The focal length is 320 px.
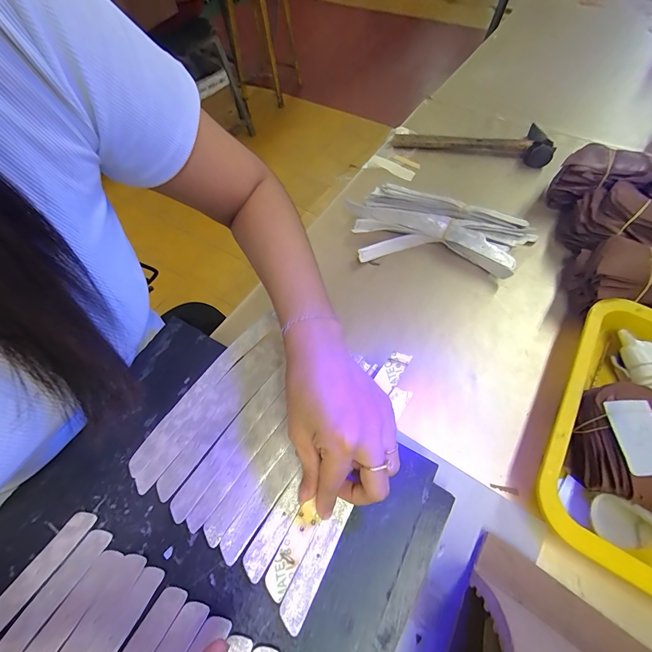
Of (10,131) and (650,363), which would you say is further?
(650,363)

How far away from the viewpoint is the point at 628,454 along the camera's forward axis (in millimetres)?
250

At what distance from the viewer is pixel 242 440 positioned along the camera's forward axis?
0.940 ft

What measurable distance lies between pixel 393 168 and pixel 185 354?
430 mm

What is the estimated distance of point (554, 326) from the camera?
381 millimetres

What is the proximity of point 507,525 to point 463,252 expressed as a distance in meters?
0.304

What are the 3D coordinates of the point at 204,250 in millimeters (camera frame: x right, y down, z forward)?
(-529, -328, 1413)

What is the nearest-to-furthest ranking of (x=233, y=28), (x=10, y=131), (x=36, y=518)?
(x=10, y=131) < (x=36, y=518) < (x=233, y=28)

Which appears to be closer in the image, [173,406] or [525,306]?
[173,406]

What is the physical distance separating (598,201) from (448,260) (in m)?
0.196

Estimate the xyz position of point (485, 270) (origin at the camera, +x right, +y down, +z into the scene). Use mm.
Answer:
(204, -71, 415)

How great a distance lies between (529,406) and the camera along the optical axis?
33.6cm

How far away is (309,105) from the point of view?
1.901 meters

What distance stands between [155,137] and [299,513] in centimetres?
29.6

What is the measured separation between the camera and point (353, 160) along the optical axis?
186.6 centimetres

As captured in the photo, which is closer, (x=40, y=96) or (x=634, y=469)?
(x=40, y=96)

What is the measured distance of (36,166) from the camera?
173mm

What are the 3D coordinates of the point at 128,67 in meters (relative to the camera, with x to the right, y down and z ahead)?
(-0.117, -0.153, 0.192)

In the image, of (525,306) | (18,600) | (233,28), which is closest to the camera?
(18,600)

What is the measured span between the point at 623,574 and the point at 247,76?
96.51 inches

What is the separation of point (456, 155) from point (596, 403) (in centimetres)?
43.3

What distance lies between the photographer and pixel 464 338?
377mm

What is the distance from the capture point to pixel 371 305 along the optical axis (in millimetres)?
416
